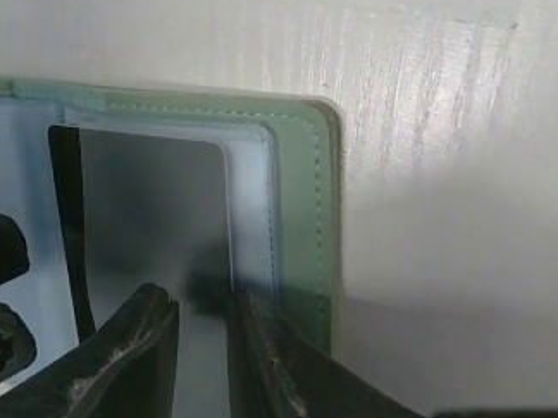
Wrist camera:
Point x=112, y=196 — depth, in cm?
Around 16.5 centimeters
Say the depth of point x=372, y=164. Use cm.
Around 12.8 centimeters
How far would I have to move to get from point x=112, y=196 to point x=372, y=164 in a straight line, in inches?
Around 2.7 inches
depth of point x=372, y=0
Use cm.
Around 11.8 centimeters
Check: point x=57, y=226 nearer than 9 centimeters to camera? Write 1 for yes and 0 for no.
0
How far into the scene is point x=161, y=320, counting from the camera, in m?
Around 0.120 meters
